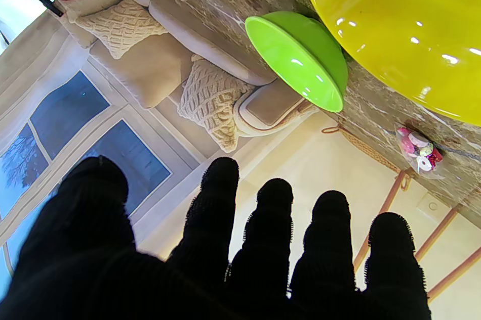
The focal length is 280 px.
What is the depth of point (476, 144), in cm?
25.7
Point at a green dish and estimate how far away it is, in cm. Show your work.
Pixel: (297, 47)
Edge pixels: (265, 15), (343, 92)
Apparent size = sqrt((343 - 265)^2 + (92 - 15)^2) = 110 px
Physical size: about 10.8 cm
Distance = focal length * physical size / apparent size = 280 * 10.8 / 110 = 27.5 cm
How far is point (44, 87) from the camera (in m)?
0.820
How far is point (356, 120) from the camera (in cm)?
46.3
